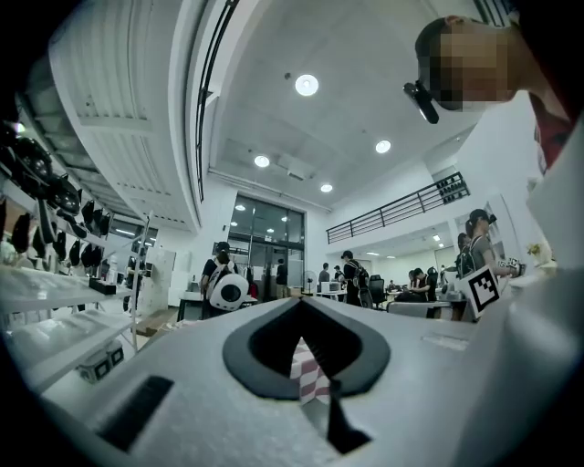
The depth of the surface at (244, 135) exceeds that of the surface at (206, 308) by 293 centimetres.
From the viewpoint of this photo, the surface at (329, 254) is 680 centimetres away.
Between the surface at (250, 274) and the surface at (201, 126), the one more in the foreground is the surface at (201, 126).
The surface at (290, 224) is at a depth of 658 centimetres.
